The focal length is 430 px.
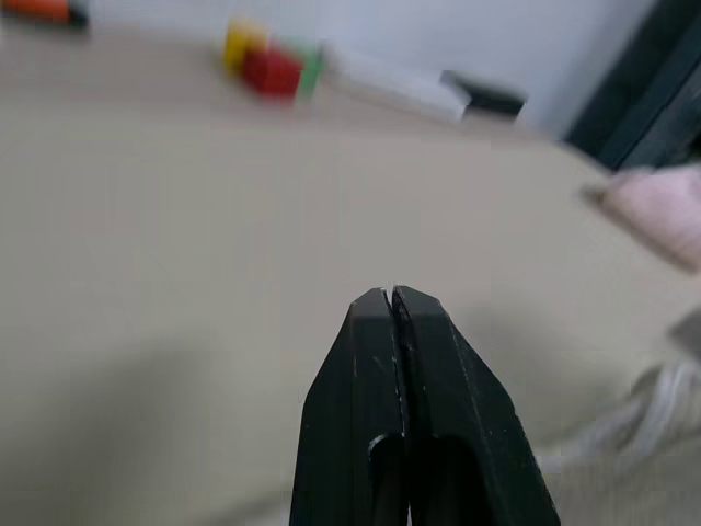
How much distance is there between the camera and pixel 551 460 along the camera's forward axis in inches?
7.14

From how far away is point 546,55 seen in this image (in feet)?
2.69

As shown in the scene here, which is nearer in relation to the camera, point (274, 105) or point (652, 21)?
point (274, 105)

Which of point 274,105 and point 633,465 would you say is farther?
point 274,105

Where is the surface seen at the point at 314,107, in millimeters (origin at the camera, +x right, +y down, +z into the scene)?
(-35, -161, 441)

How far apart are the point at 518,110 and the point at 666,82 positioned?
0.53 metres

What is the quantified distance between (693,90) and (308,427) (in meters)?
1.26

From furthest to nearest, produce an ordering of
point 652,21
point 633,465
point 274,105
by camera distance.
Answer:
point 652,21 → point 274,105 → point 633,465

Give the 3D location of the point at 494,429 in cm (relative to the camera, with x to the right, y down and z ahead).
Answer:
(2.1, 2.4, 6.1)

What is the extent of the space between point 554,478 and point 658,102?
43.87 inches

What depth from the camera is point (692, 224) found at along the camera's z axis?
0.48 m

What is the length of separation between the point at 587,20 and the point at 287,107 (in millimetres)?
727

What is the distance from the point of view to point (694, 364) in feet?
1.03

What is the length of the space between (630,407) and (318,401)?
0.784 feet

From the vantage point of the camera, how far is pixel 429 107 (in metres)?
0.56

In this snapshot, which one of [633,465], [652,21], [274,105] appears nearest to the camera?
[633,465]

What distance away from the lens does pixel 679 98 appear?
956mm

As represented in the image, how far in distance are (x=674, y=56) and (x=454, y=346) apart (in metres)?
1.23

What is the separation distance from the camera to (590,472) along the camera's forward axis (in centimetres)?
18.4

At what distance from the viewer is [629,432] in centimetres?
21.6

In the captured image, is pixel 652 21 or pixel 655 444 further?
pixel 652 21

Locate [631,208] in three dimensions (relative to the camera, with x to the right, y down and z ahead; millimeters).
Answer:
(328, -65, 493)

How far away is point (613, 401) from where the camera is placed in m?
0.23
